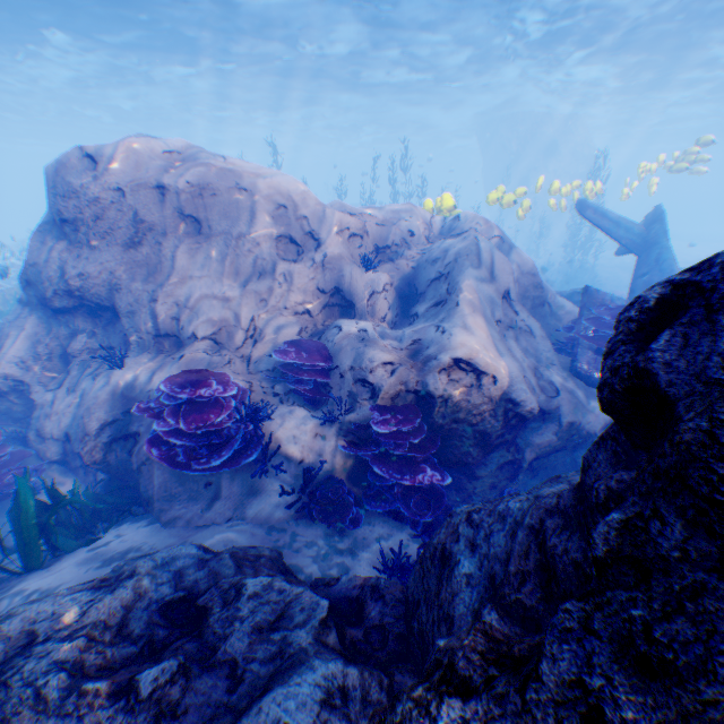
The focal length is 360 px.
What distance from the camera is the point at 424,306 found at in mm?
7320

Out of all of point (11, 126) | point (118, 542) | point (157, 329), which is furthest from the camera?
point (11, 126)

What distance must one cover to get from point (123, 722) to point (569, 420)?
6.58 metres

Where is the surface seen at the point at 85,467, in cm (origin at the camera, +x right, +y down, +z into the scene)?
(-542, 207, 709)

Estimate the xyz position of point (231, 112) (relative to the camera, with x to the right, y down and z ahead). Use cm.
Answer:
(-1276, -2435, 3534)

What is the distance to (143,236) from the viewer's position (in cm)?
707

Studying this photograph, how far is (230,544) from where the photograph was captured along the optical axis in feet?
12.6

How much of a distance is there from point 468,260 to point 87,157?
7409mm

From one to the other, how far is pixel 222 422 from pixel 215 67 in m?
28.9

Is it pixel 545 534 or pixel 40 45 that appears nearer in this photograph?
pixel 545 534

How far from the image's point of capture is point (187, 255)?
7098mm

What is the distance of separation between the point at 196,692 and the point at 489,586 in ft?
6.35

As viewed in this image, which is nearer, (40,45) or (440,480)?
(440,480)

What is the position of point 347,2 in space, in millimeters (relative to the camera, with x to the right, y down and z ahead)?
(-637, -16170, 16297)

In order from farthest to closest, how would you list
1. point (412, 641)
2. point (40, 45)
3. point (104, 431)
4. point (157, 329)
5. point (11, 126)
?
point (11, 126)
point (40, 45)
point (157, 329)
point (104, 431)
point (412, 641)

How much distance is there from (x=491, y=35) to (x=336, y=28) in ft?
27.4

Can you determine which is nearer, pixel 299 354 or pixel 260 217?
pixel 299 354

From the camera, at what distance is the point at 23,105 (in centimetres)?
3259

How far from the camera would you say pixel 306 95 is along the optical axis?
3002 cm

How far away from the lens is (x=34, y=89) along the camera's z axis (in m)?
28.2

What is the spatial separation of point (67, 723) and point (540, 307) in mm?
9916

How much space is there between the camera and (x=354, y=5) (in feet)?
54.1

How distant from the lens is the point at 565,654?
1026 mm
